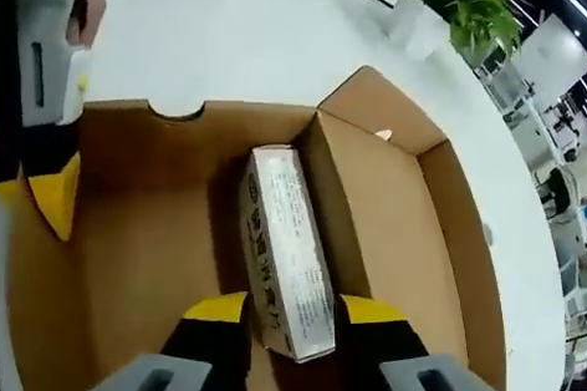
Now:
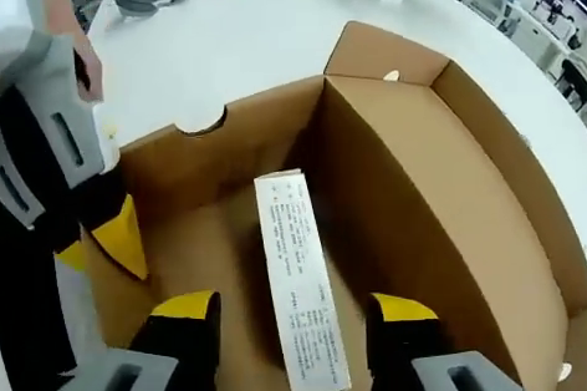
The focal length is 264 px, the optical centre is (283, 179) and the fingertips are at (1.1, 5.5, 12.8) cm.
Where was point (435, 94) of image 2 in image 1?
[419, 165]
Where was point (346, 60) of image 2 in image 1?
[344, 103]
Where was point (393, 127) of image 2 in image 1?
[362, 183]
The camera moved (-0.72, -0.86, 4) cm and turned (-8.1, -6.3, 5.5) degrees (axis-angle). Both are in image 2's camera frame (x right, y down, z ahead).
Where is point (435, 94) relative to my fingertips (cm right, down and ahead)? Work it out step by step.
Match in image 1: (419, 165)
Lens distortion: too large to triangulate
Estimated depth ≈ 21.6 cm
Right of the camera ≈ 14.8 cm
Down from the camera ≈ -8.3 cm
Offset = (right, down, depth) − fingertips = (14.8, -8.3, 21.6) − (1.1, 5.5, 12.8) = (13.7, -13.8, 8.8) cm
Between the fingers? no
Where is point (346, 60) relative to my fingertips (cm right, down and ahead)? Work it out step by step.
Match in image 1: (344, 103)
Lens distortion: too large to triangulate
Estimated depth ≈ 14.5 cm
Right of the camera ≈ 3.8 cm
Down from the camera ≈ -7.2 cm
Offset = (right, down, depth) − fingertips = (3.8, -7.2, 14.5) − (1.1, 5.5, 12.8) = (2.7, -12.7, 1.7) cm
Between the fingers? no
